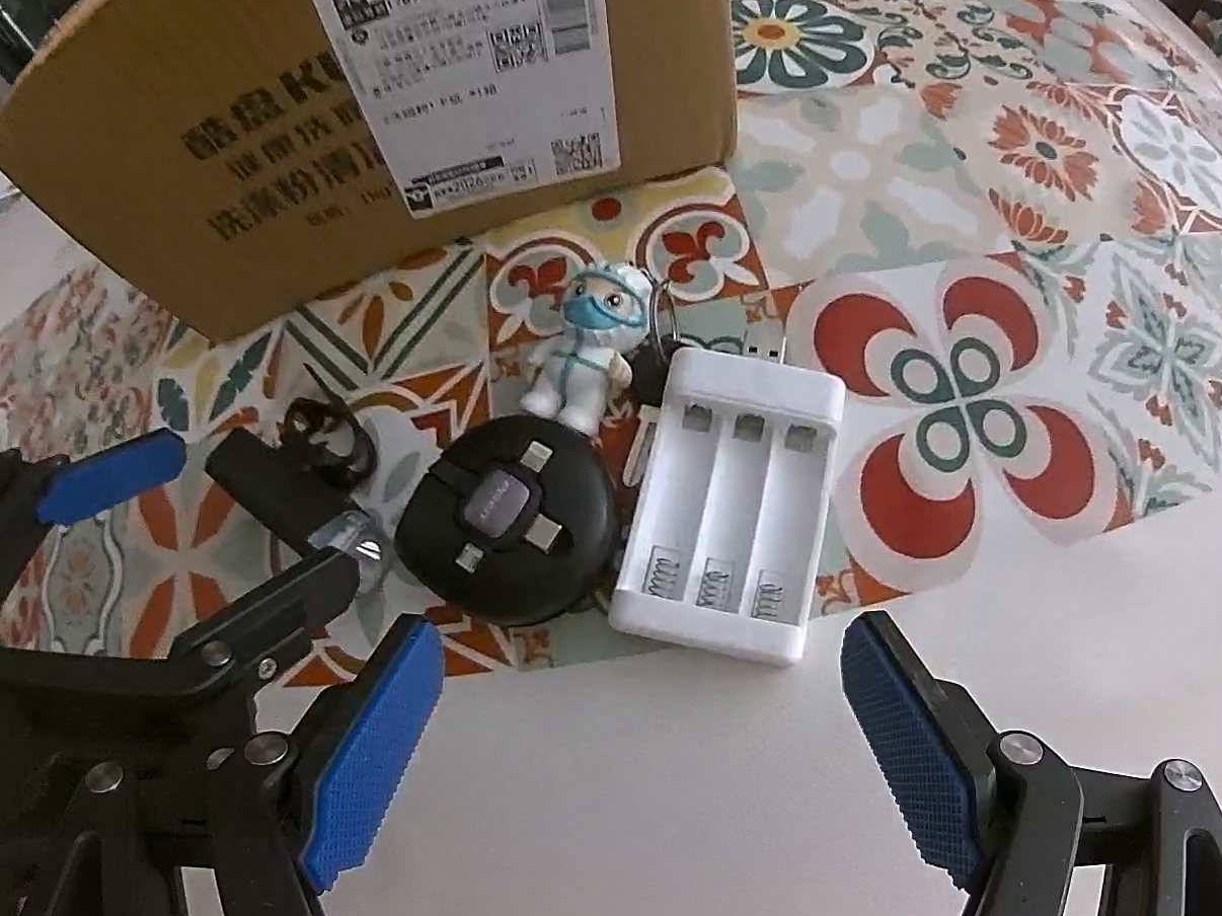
Can you tell how far the masked figurine near [607, 297] is from the camera?
Options: 0.168m | 0.343m | 1.433m | 0.701m
0.168m
Tell me the width of the white charger near [719, 566] in the real world.
Options: 0.026m | 0.048m | 0.014m | 0.088m
0.048m
Report the depth value at the white charger near [719, 566].
Options: 0.151m | 0.090m
0.151m
